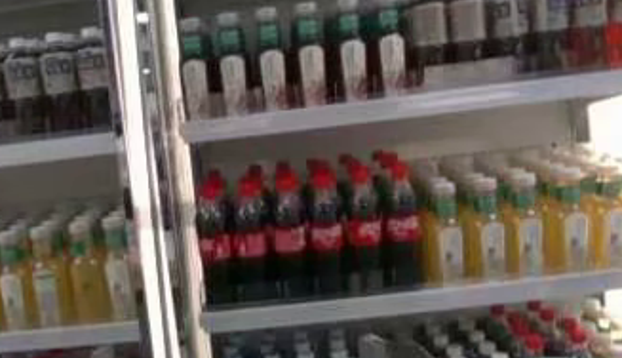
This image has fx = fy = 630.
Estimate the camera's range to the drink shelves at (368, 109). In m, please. It's about 1.184m away.
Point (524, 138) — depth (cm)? Around 156.9cm.
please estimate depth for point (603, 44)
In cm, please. Maybe 124.2cm.
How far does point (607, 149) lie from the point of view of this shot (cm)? Approximately 154.3cm.
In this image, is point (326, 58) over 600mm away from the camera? Yes
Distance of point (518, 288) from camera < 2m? Yes
